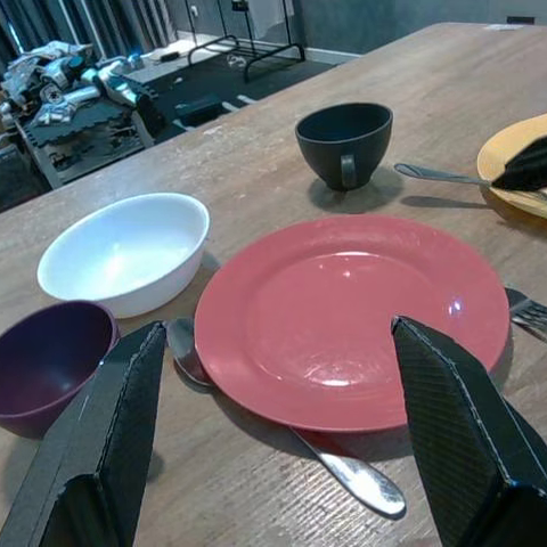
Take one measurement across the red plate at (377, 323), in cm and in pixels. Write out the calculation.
Real size ≈ 21.0 cm
Opposite edges: (195, 323), (508, 323)
Size in the image = 508 - 195 = 313 px
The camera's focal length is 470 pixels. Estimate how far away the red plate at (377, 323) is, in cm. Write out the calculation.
Depth = focal length · real size / size in the image = 470 · 21.0 / 313 = 31.5 cm
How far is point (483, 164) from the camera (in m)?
0.440
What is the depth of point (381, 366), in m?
0.297
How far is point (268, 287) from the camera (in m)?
0.382
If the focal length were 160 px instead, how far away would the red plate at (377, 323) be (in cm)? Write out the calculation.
Depth = focal length · real size / size in the image = 160 · 21.0 / 313 = 10.7 cm
